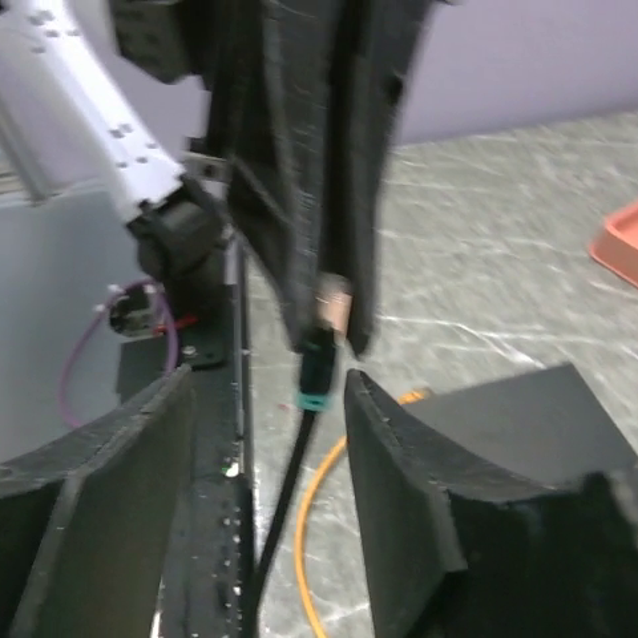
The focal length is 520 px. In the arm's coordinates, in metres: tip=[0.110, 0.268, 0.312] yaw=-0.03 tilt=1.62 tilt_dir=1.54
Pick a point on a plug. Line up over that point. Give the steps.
Plug: pixel (330, 307)
Where the gripper would land: (339, 627)
Error right in the image: about 0.019 m
Error up in the image: about 0.021 m
Image right, in the arm's axes = (cos(yaw), sin(yaw)) = (cos(-0.03), sin(-0.03)) = (1.000, -0.030)
Image up, in the arm's axes = (-sin(yaw), cos(yaw)) = (0.030, 1.000)
Move = error right * image right + error up * image up = 0.019 * (1.000, -0.030) + 0.021 * (0.030, 1.000) = (0.020, 0.020) m
Goal = tip + move = (0.110, 0.268) + (0.020, 0.020) = (0.130, 0.288) m
Distance to move = sqrt(0.020^2 + 0.020^2) = 0.028 m
Lined up before the move (within 0.02 m)? 0.028 >= 0.02, so no
